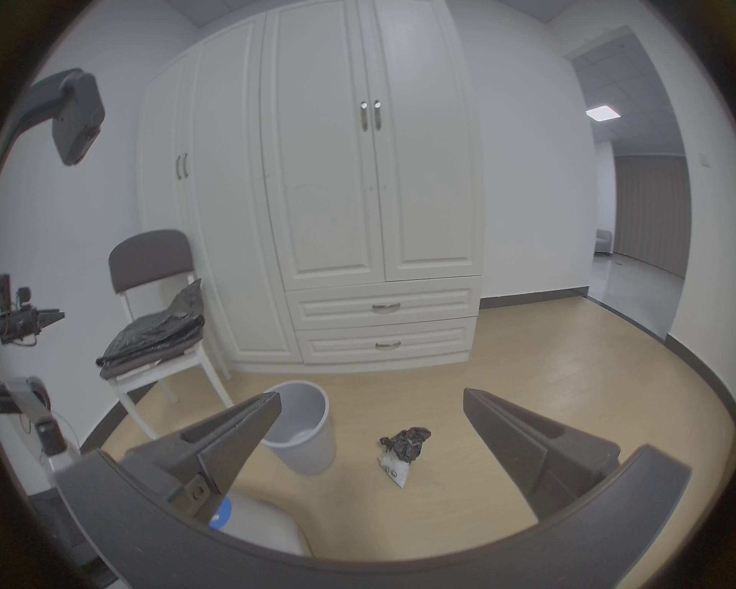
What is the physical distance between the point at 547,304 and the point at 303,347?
6.132 feet

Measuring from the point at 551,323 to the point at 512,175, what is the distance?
1.05 metres

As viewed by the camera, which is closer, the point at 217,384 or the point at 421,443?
the point at 421,443

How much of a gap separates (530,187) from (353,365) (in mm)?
1636

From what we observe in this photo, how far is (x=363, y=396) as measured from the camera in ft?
2.56

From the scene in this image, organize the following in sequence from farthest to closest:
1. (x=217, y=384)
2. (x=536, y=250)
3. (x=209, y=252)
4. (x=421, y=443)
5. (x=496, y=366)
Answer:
(x=536, y=250) > (x=496, y=366) > (x=209, y=252) > (x=217, y=384) > (x=421, y=443)

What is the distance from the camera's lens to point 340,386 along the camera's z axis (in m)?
0.84

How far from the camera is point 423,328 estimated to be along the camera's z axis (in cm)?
81.9

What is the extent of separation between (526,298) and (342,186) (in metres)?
1.62

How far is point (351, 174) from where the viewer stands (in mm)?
605

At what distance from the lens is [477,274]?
72.9 cm

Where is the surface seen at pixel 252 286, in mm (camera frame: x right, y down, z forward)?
(-474, -36, 747)

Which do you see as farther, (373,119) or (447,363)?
(447,363)

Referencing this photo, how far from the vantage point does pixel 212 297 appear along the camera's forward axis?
76.5 cm

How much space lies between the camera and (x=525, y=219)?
3.723 feet

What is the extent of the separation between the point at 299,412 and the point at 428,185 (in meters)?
0.89

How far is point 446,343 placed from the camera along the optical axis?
0.85 metres

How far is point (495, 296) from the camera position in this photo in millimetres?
1362

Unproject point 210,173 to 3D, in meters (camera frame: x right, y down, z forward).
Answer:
(-0.618, -0.476, 0.569)

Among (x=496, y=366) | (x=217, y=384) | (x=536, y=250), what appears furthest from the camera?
(x=536, y=250)

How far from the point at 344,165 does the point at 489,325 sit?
123.3cm

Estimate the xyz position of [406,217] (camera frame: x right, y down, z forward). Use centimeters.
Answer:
(13.6, -26.9, 65.9)

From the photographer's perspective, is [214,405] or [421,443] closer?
[421,443]
